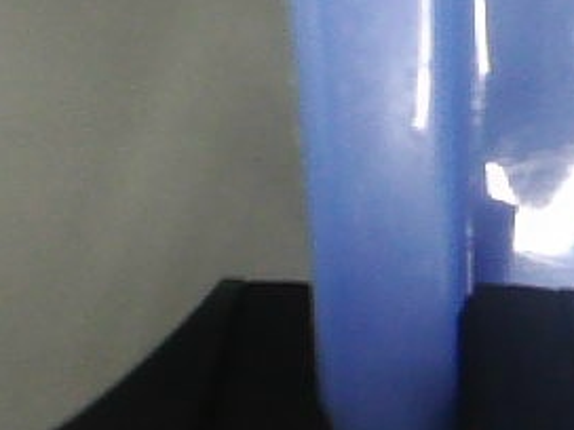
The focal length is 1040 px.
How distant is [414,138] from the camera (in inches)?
3.71

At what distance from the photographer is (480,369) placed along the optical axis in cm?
9.5

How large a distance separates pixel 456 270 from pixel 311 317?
1.5cm

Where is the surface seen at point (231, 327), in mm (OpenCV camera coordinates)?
(-5, 11, 103)

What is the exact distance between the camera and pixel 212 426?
90mm

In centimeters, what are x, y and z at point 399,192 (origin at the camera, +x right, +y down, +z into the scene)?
(1.0, -0.2, 9.5)

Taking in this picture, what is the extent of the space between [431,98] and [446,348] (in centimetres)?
2.4

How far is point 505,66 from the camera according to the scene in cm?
14.8

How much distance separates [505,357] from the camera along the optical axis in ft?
0.32

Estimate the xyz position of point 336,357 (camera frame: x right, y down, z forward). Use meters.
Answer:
(0.005, 0.013, 0.097)

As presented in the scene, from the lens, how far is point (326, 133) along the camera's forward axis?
3.77 inches

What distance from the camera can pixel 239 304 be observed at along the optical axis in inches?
4.27

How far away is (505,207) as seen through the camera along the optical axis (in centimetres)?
15.6

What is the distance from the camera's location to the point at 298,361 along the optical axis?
99mm
